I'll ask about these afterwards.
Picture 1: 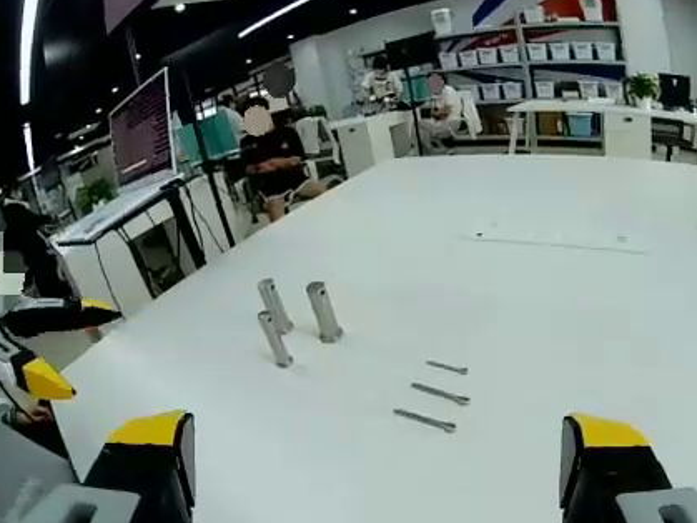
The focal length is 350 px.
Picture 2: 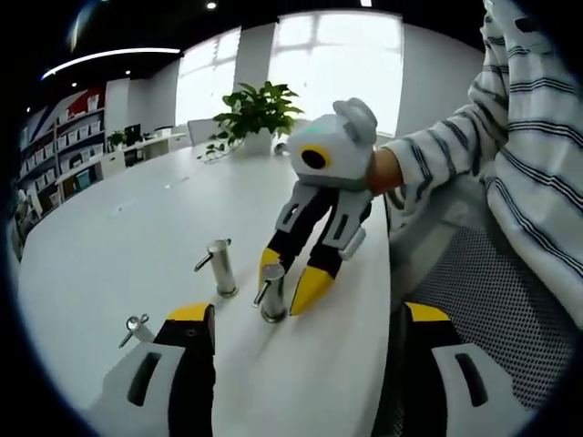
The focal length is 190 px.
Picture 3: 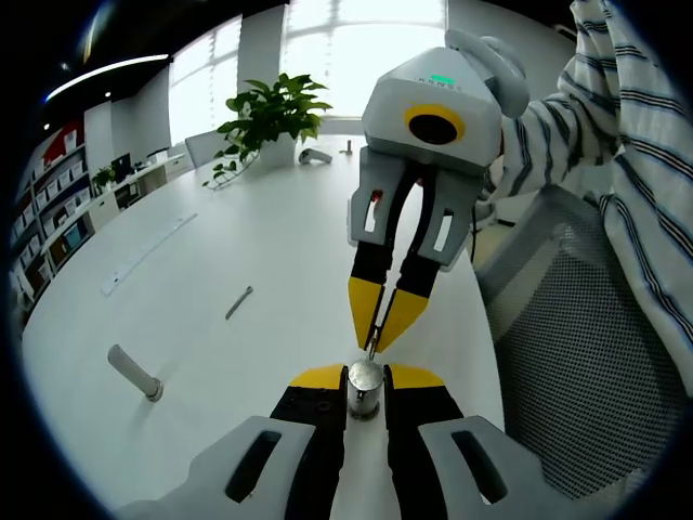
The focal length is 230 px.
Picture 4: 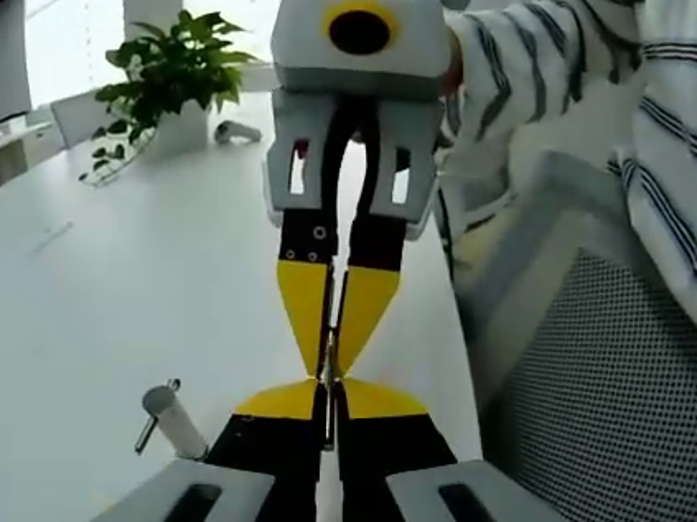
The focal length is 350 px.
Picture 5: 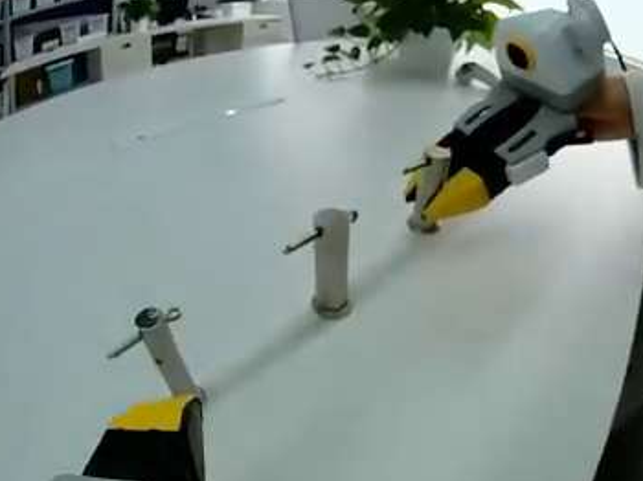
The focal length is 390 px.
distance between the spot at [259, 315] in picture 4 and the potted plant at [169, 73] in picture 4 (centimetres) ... 68
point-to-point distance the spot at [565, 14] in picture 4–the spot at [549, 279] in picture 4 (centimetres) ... 23
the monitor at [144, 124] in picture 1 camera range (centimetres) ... 67
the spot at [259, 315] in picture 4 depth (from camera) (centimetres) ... 30
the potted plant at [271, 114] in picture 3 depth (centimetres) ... 61
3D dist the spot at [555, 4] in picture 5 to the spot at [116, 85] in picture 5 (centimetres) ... 237
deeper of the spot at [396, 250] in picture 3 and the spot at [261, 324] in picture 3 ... spot at [396, 250] in picture 3
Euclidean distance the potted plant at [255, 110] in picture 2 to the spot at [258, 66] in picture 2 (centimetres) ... 223
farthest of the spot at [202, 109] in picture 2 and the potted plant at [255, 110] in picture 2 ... spot at [202, 109] in picture 2
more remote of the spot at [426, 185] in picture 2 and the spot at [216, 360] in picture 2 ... spot at [426, 185] in picture 2
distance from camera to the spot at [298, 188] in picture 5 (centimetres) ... 37
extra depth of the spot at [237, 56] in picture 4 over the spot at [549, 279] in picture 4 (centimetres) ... 42
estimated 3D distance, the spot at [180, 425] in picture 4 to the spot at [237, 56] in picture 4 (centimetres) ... 78
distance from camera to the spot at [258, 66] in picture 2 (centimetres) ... 204
